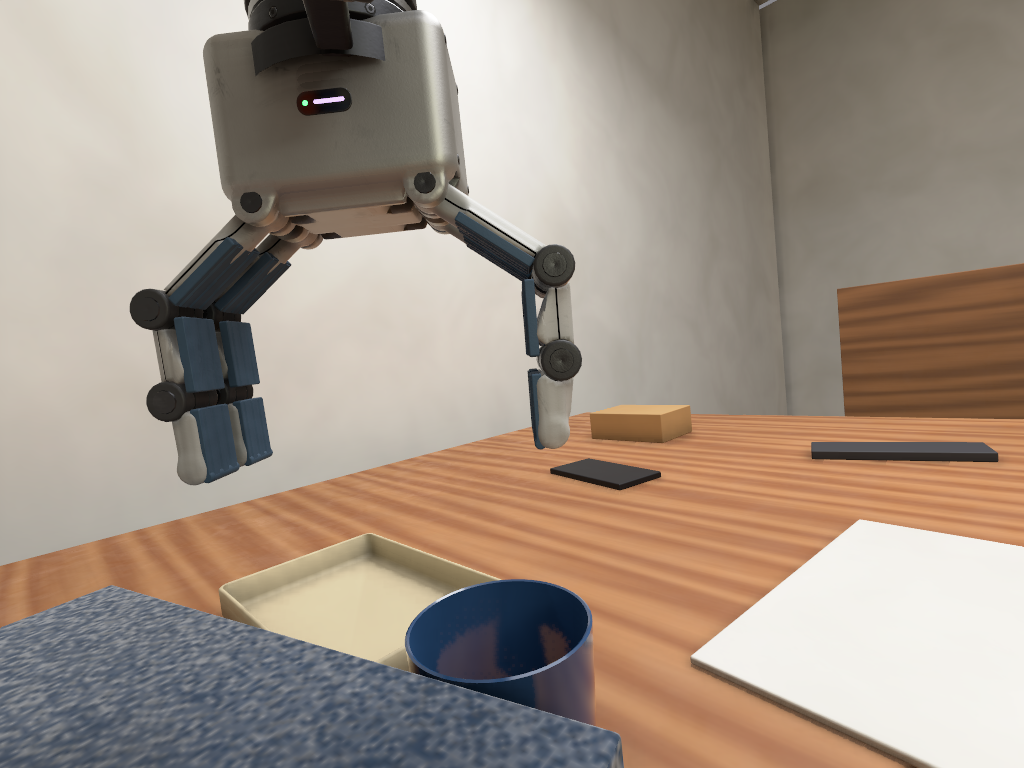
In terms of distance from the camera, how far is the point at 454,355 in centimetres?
146.6

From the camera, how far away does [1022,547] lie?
0.44m

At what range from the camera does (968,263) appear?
2750 millimetres

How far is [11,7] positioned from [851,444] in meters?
1.54

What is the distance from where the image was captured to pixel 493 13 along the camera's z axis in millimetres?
1611

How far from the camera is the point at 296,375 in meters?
1.15

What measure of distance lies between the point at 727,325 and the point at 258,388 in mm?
2449

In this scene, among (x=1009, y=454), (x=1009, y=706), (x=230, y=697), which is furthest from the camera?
(x=1009, y=454)

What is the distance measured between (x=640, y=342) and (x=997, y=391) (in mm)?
1134

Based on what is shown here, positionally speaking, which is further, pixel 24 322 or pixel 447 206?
pixel 24 322

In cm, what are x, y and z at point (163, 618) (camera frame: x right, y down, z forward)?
(-19.8, 13.3, 29.0)

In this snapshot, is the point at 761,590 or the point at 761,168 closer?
the point at 761,590

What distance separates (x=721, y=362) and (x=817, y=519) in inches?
91.41

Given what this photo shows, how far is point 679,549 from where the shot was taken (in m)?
0.52

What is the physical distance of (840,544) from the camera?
48.2cm

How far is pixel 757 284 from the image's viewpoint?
312.7cm

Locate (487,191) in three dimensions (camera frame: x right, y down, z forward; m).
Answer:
(-0.076, -0.594, 1.573)

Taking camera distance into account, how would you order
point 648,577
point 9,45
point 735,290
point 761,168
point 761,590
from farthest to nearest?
point 761,168 → point 735,290 → point 9,45 → point 648,577 → point 761,590

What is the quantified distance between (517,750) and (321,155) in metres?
0.21

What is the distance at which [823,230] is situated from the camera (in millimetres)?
3205

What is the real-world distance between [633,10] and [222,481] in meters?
2.42

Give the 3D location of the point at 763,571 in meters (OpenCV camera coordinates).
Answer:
(0.226, 0.168, 0.458)

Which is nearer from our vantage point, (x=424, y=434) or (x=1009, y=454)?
(x=1009, y=454)
